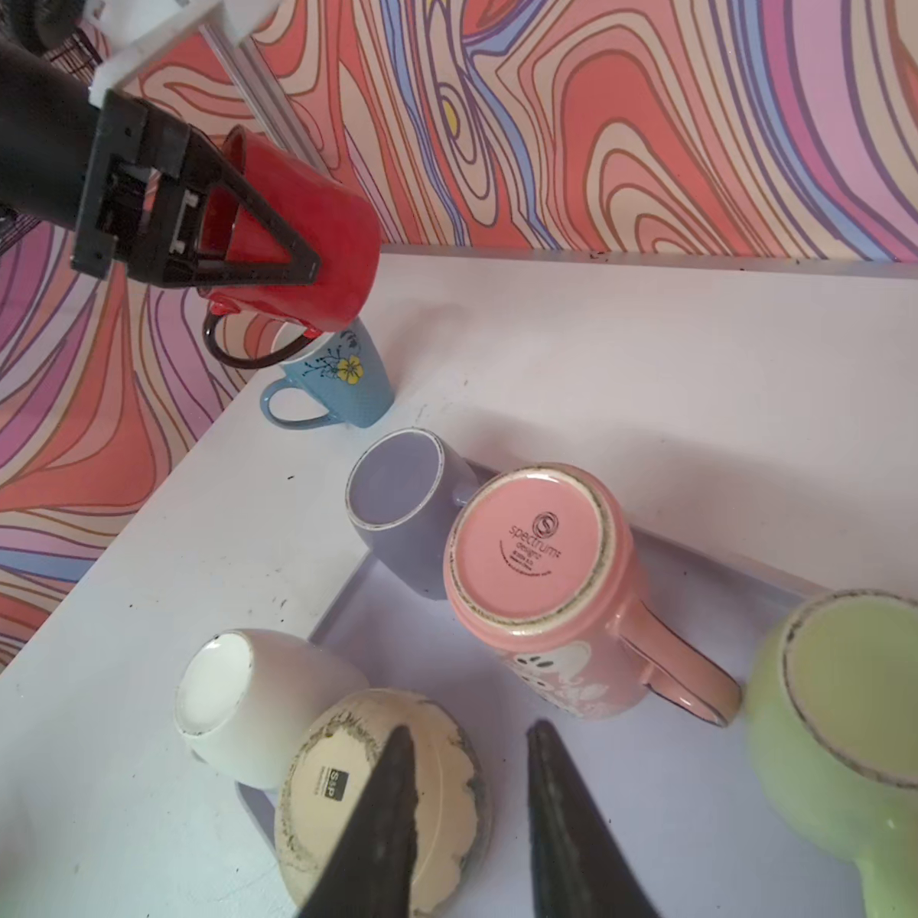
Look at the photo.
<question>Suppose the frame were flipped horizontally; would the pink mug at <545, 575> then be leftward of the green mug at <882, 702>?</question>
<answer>No.</answer>
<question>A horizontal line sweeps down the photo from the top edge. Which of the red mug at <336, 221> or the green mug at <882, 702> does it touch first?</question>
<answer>The red mug.</answer>
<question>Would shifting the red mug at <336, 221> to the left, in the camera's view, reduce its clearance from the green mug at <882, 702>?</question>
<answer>No.</answer>
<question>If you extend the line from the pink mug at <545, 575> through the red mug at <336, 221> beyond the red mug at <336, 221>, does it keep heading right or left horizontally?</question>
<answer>Left.</answer>
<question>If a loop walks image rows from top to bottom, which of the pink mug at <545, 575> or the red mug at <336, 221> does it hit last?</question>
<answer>The pink mug.</answer>
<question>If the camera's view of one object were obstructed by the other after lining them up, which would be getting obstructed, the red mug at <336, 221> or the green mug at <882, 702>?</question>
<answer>The red mug.</answer>
